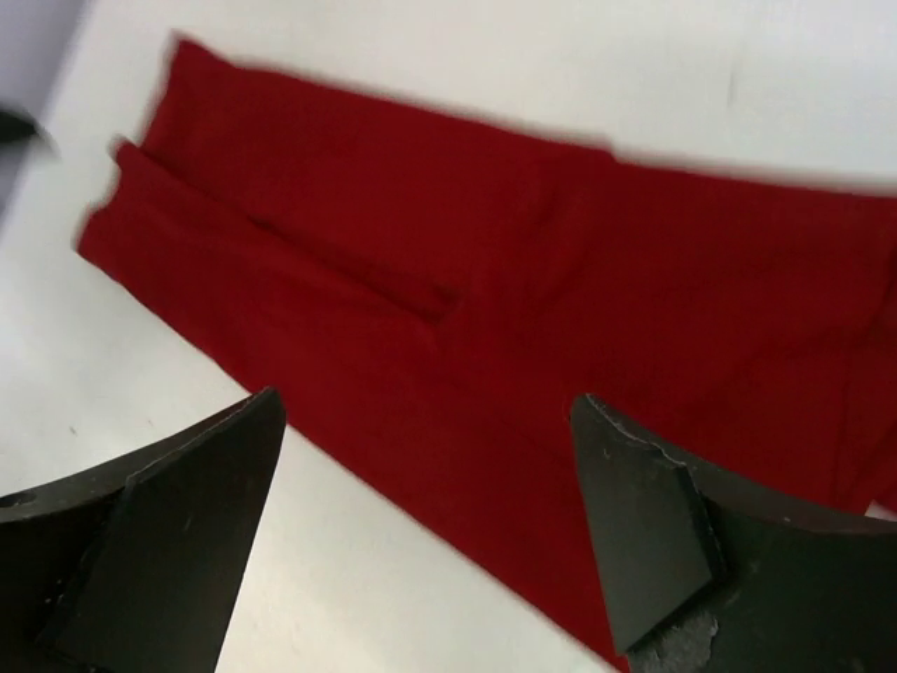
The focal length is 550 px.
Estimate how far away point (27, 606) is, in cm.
6.1
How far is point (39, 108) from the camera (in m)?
0.608
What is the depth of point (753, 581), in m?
0.064
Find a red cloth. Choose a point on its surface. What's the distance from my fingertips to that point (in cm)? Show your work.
Where the fingertips would meet: pixel (425, 406), depth ≈ 14.9 cm
Red cloth: pixel (435, 276), depth ≈ 34.0 cm
Forward = object depth - fingertip depth = 34.0 - 14.9 = 19.1 cm
Right of the fingertips ≈ -0.2 cm
Down from the fingertips ≈ -5.9 cm
Total distance = √(forward² + right² + down²) = √(19.1² + (-0.2)² + (-5.9)²) = 20.0 cm
